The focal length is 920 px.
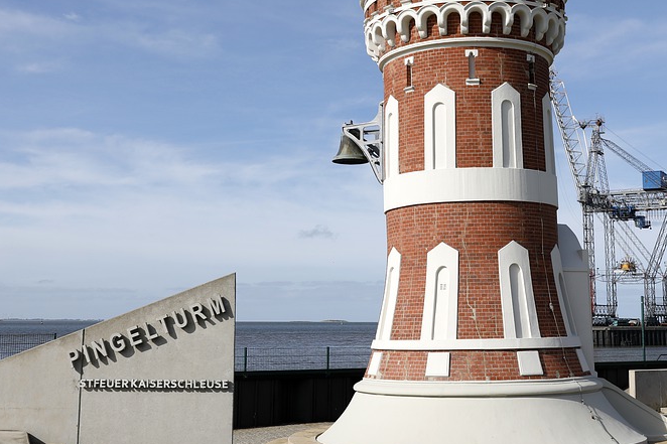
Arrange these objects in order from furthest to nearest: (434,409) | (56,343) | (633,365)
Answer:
(633,365) > (434,409) > (56,343)

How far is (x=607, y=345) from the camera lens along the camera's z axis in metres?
70.6

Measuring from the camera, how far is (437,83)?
656 inches

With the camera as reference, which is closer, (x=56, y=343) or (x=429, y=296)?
(x=56, y=343)

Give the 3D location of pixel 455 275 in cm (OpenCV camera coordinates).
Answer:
(217, 93, 1623)

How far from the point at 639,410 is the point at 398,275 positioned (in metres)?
5.25

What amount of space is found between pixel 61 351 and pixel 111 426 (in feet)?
3.87

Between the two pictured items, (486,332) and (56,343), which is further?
(486,332)

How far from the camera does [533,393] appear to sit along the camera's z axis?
1556 centimetres

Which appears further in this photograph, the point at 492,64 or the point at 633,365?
the point at 633,365

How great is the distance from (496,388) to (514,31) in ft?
20.9

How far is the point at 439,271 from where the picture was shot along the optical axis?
16.4 m

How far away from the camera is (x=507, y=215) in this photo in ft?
53.8

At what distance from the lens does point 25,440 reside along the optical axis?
12.0 metres

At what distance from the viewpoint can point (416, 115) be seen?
16.9m

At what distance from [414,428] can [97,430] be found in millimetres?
5474

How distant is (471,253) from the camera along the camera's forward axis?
53.4 feet

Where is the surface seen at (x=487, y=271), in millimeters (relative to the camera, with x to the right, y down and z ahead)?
(2721, 861, 16192)

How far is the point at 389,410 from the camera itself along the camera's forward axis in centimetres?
1604

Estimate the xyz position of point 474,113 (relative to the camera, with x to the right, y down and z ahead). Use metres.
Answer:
(2.56, -1.98, 16.48)

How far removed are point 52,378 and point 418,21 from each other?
29.0 feet

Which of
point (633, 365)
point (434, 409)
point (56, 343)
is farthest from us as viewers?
point (633, 365)

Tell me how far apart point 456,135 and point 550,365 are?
14.3 ft
